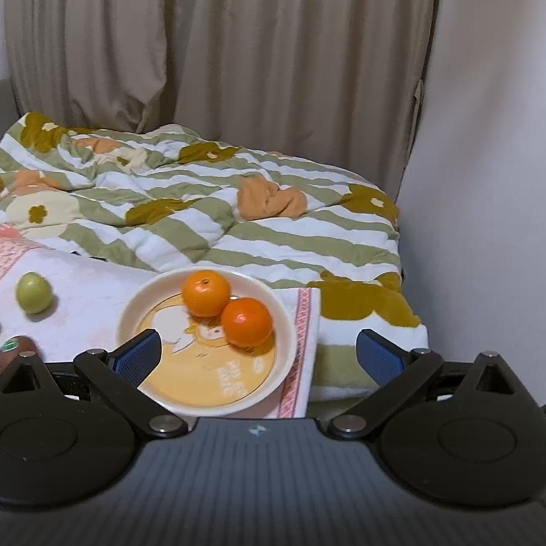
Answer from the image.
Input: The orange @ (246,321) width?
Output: Around 5.3 cm across.
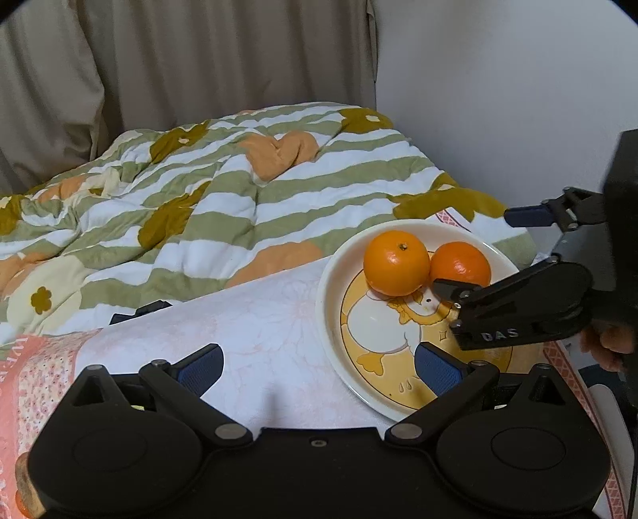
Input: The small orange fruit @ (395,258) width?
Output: Around 5.7 cm across.
